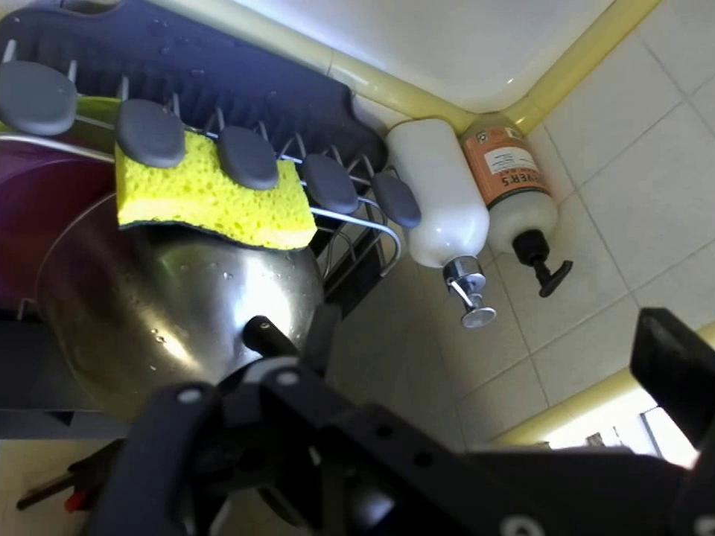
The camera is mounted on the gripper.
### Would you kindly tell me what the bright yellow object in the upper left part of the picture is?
It is a yellow sponge with a dark underside.

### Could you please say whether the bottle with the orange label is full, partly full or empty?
Partly full.

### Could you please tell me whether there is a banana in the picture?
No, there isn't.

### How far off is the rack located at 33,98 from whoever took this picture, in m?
Around 0.304 meters.

